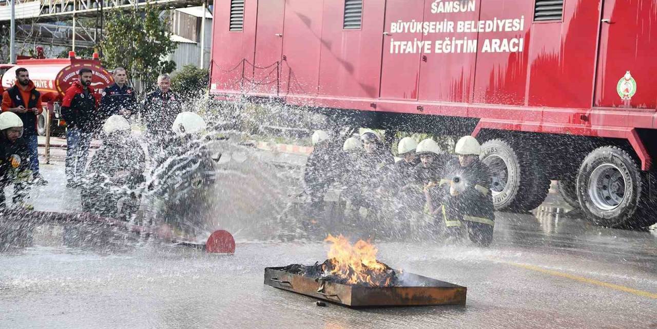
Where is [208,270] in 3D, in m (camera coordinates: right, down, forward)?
(-0.98, 0.86, 6.61)

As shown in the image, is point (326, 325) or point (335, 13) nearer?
point (326, 325)

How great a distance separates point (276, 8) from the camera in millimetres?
15977

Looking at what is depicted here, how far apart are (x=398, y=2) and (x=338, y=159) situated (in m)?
3.93

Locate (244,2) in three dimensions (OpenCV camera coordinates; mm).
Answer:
(-1766, -3388, 16906)

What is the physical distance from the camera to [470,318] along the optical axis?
536 cm

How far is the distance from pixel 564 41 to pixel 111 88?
20.7 feet

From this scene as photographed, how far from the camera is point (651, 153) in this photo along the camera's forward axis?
10.3 metres

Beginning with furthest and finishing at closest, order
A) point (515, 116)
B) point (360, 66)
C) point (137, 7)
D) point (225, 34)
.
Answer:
point (137, 7), point (225, 34), point (360, 66), point (515, 116)

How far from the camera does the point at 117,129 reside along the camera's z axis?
9648 mm

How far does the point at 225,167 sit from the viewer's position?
13617 mm

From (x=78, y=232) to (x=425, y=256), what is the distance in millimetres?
3430

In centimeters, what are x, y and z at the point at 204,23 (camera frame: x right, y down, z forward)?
(-520, -591, 3391)

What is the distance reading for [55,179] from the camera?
13344 mm

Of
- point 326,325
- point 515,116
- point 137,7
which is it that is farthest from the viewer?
point 137,7

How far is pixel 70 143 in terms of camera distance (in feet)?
35.9

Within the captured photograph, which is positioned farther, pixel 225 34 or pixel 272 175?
pixel 225 34

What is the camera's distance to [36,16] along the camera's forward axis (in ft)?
157

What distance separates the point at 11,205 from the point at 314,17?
774 centimetres

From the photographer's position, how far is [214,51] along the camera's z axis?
1750 centimetres

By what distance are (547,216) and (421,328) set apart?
7679 millimetres

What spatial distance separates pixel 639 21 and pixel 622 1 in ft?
1.34
